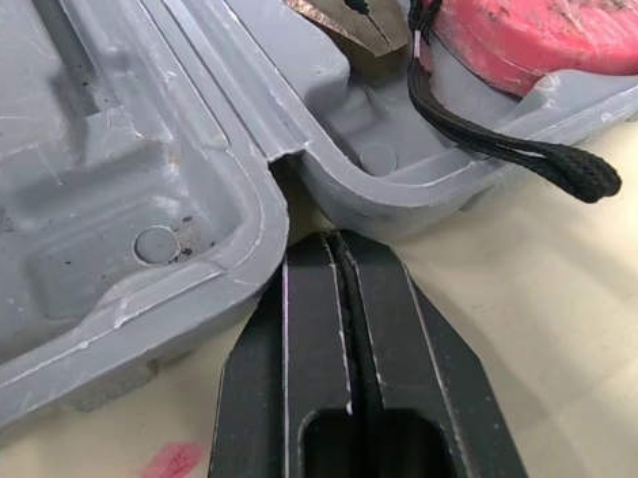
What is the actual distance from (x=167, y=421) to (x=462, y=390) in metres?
0.048

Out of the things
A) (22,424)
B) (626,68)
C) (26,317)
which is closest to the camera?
(22,424)

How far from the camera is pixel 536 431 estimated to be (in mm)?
95

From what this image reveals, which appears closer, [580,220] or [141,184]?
[141,184]

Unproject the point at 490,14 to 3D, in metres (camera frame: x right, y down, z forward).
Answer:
(0.035, -0.045, 0.108)

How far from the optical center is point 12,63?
9.0 centimetres

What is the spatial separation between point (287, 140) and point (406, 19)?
0.167 ft

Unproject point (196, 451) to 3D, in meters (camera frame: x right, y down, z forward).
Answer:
(-0.020, 0.034, 0.084)

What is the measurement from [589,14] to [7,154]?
11.3cm

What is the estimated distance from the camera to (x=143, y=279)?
0.066 m

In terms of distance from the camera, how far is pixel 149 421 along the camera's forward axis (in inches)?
3.35

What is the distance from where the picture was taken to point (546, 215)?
0.366 ft

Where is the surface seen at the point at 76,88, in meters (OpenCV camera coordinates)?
(-0.046, -0.028, 0.097)

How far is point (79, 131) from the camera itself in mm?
88

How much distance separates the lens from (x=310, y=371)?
6.5 centimetres

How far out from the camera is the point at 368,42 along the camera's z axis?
0.105 meters

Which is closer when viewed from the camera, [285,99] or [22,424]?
[22,424]

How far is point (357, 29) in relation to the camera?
4.19 inches

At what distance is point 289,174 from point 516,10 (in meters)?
0.059

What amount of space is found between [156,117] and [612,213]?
0.308 ft

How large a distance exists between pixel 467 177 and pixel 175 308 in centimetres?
4.8

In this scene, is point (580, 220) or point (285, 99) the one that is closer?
point (285, 99)

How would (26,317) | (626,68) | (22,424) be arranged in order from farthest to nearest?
(626,68) → (26,317) → (22,424)
